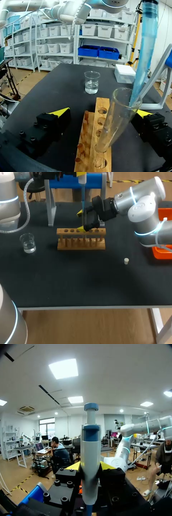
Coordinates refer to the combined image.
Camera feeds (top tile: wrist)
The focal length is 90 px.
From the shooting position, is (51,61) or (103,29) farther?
(51,61)

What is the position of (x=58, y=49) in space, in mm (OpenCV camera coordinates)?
(-698, -856, 1884)

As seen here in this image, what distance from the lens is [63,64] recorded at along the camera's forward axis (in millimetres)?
652

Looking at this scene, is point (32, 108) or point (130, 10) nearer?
point (32, 108)

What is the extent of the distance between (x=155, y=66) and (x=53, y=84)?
2.785m

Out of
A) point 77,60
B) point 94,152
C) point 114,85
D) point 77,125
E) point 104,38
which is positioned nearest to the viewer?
point 94,152

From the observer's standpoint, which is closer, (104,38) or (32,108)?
(32,108)

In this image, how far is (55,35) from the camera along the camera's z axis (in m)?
1.628

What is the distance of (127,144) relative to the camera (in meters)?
0.178

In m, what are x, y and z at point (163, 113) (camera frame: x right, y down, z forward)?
(0.324, 0.130, 0.238)

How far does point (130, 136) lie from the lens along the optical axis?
0.650 ft

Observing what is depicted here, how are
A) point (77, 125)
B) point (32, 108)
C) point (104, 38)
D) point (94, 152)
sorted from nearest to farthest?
point (94, 152), point (77, 125), point (32, 108), point (104, 38)

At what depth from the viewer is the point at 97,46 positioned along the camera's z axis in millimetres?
1988

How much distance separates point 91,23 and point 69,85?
6.312 feet

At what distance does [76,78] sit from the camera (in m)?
0.481

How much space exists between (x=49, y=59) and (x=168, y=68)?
236.1 cm

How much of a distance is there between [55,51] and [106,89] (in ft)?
6.085

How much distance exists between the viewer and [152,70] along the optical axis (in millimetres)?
2022

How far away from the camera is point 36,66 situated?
89.33 inches

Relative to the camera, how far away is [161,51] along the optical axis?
162.5 centimetres

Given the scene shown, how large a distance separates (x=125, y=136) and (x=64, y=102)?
24.9 cm

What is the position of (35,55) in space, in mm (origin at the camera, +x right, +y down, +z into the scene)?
(-1681, -916, 2241)

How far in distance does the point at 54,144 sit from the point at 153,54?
108.54 inches
